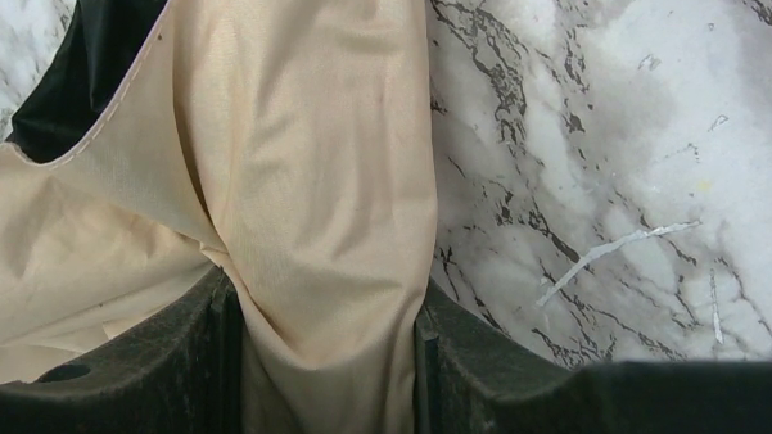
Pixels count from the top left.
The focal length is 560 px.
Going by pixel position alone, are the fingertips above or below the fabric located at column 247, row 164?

Below

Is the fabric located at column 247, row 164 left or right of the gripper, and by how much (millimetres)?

Left: 13 mm

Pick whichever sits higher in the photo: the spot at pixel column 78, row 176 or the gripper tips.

The spot at pixel column 78, row 176

